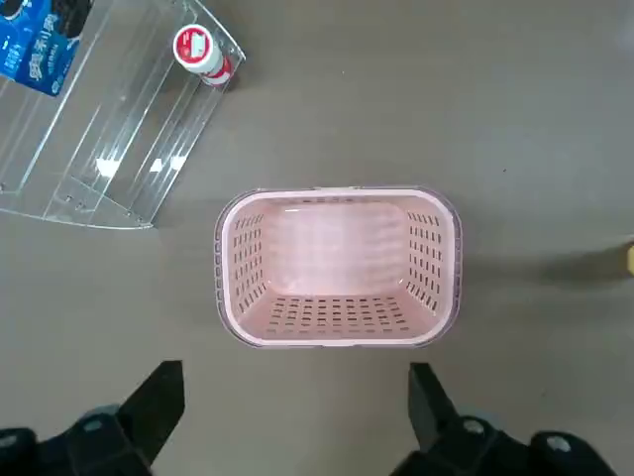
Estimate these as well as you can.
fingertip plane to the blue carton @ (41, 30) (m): 0.235
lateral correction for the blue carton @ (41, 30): left
